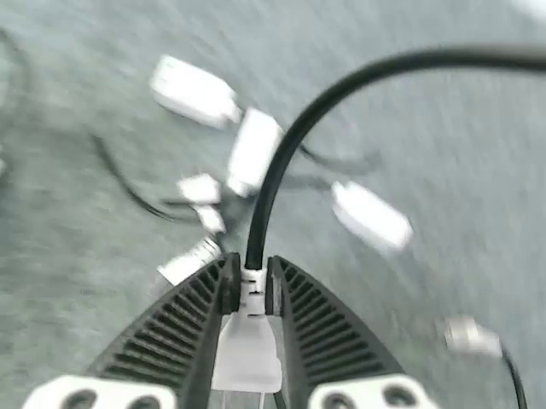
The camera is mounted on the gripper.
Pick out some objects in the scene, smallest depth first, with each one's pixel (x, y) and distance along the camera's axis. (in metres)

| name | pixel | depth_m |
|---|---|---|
| white paper tag | [178, 269] | 0.252 |
| white plastic adapter | [201, 188] | 0.260 |
| white plastic adapter | [258, 136] | 0.264 |
| white plastic adapter | [373, 220] | 0.270 |
| white plastic adapter | [182, 88] | 0.272 |

